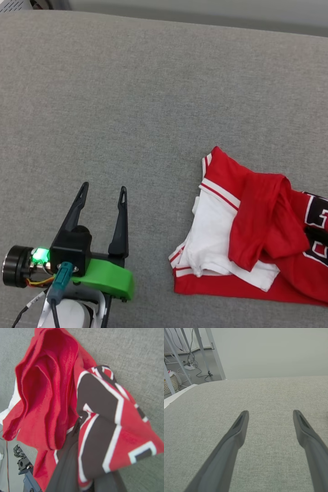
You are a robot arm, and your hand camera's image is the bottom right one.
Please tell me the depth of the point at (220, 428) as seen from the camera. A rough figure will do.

Roughly 9 inches.

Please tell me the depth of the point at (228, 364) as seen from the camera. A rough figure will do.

Roughly 24 inches.

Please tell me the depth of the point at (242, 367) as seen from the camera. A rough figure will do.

Roughly 23 inches.

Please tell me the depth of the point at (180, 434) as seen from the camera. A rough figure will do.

Roughly 10 inches.

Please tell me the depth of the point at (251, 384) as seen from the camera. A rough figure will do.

Roughly 14 inches.

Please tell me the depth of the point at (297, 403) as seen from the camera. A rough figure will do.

Roughly 9 inches.

